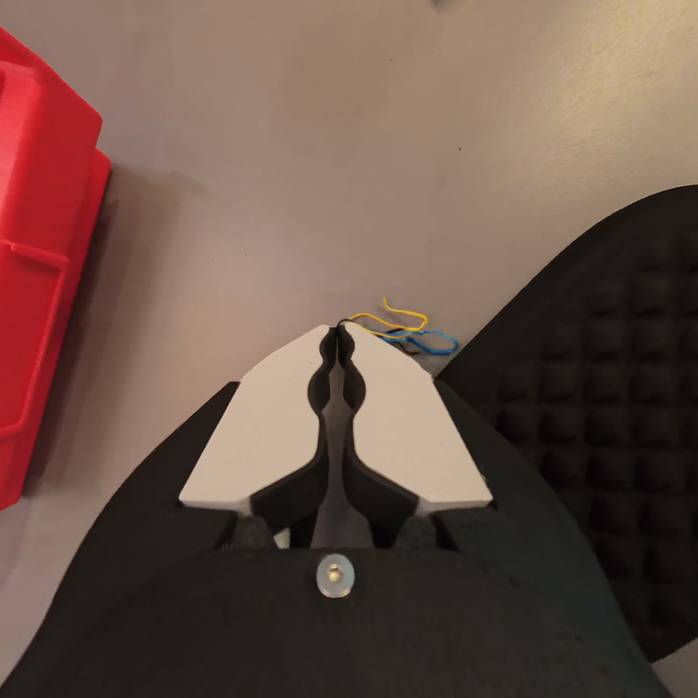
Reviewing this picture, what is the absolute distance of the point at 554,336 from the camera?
12.4 centimetres

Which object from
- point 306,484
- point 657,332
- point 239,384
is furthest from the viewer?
point 657,332

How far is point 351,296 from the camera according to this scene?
0.15 m

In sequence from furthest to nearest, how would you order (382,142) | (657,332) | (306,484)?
1. (382,142)
2. (657,332)
3. (306,484)

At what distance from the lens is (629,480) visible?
0.12 m

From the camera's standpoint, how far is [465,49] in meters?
0.14

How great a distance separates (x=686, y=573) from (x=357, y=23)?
258mm

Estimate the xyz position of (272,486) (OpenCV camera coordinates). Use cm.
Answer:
(-1.6, 2.8, 6.4)

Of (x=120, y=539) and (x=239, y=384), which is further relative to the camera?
(x=239, y=384)

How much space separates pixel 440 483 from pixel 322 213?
128 millimetres

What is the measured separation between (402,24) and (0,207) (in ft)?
0.59

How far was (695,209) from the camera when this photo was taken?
120 mm

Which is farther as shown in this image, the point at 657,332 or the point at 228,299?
the point at 228,299

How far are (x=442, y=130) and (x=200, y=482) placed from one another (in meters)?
0.17

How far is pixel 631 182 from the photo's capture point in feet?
0.45

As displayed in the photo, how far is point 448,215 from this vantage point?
145 mm

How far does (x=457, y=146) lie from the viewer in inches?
5.70

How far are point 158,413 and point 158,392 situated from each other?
0.035 feet

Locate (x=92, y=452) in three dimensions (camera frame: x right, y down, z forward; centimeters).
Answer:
(-13.5, 5.4, 16.1)

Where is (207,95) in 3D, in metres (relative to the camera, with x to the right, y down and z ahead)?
(-0.071, -0.125, 0.157)

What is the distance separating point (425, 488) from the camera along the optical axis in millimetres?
66

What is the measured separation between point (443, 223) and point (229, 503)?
137 mm
